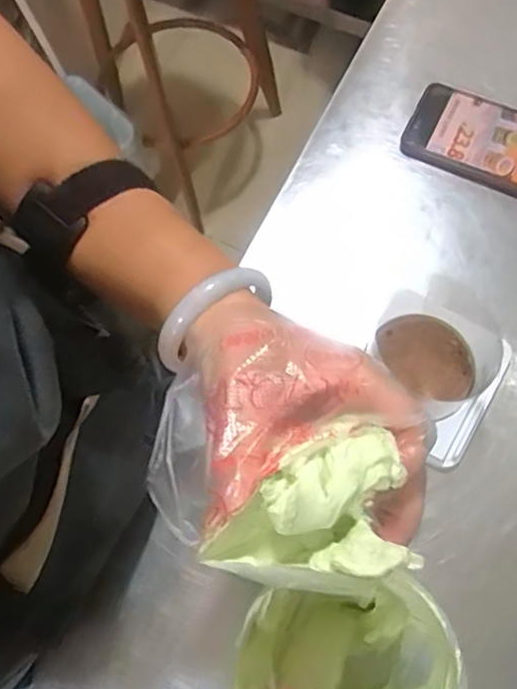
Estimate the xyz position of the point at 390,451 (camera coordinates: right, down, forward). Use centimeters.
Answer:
(5.1, 4.0, 22.7)

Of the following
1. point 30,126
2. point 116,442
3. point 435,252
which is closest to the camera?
point 30,126

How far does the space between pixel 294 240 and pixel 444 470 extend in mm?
237

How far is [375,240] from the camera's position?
50.8cm

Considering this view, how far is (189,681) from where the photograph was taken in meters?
0.401

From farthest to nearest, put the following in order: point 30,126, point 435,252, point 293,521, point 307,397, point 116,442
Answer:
point 435,252
point 116,442
point 30,126
point 307,397
point 293,521

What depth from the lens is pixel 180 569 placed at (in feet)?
1.384

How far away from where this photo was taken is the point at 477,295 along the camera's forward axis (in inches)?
19.05

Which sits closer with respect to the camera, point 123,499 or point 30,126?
point 30,126

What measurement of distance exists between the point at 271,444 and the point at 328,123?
387mm

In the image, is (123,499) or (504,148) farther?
(504,148)

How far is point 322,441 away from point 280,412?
2.1 centimetres

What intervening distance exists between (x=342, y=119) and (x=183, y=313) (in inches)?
12.60

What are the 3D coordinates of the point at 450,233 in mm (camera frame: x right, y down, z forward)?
(158, -91, 480)

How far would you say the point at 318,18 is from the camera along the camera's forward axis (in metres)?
1.422

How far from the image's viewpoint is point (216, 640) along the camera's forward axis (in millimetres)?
408

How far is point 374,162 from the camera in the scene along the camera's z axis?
0.514 meters

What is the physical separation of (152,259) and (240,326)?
67mm

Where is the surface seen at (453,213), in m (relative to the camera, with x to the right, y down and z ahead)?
(0.162, -0.108, 0.486)

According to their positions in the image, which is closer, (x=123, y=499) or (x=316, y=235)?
(x=123, y=499)

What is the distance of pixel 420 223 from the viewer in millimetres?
489

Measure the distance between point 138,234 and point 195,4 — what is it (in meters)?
1.430

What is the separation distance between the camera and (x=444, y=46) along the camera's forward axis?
56.1 centimetres
